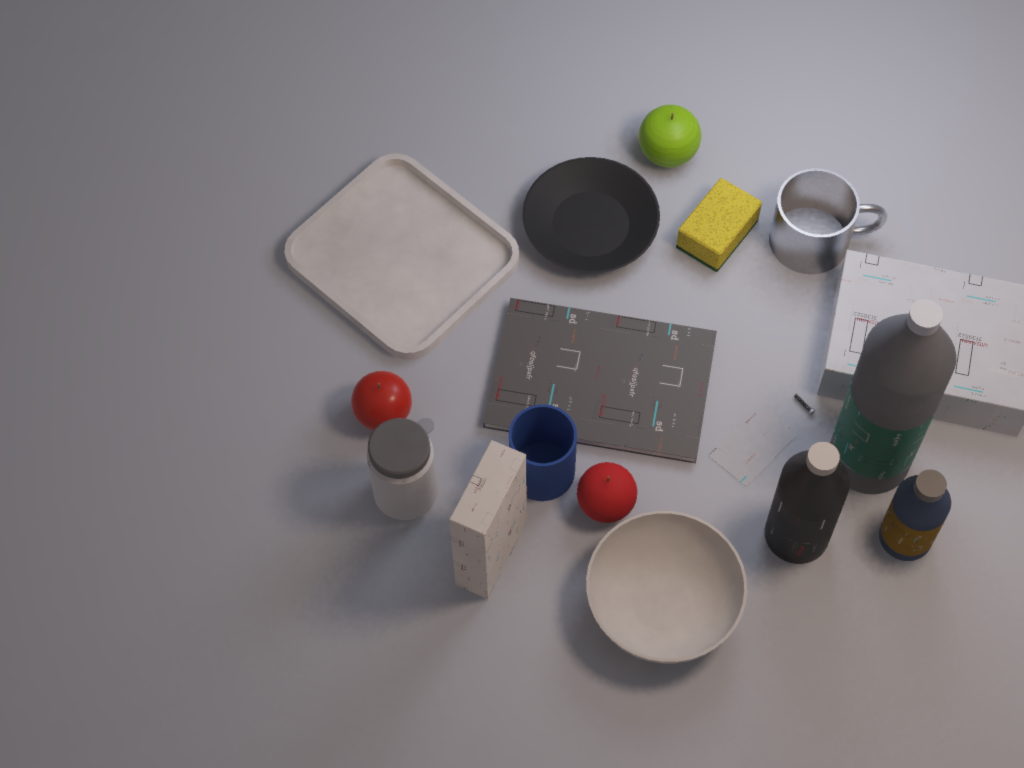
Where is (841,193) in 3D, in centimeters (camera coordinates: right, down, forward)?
(37.0, -21.4, 200.2)

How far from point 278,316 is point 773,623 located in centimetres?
64.3

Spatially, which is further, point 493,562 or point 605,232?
point 605,232

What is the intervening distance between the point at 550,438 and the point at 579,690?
276 mm

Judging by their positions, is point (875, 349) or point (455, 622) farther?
point (455, 622)

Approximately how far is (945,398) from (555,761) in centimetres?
56.2

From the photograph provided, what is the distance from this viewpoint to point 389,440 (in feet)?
5.885

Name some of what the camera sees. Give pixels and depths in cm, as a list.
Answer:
- box (489,519): 169.4 cm
- plate (591,215): 205.1 cm

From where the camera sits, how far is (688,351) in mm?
1958

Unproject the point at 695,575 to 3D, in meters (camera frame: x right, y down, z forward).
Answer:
(0.190, 0.198, 1.844)

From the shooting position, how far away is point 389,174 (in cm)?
208.0

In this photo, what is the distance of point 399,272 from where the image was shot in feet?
6.623

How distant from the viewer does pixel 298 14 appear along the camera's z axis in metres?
2.194

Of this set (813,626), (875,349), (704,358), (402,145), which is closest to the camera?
(875,349)

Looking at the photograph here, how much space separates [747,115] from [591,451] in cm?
48.2

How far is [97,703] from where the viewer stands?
70.56 inches

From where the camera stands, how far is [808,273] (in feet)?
6.611

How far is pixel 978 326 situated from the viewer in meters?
1.914
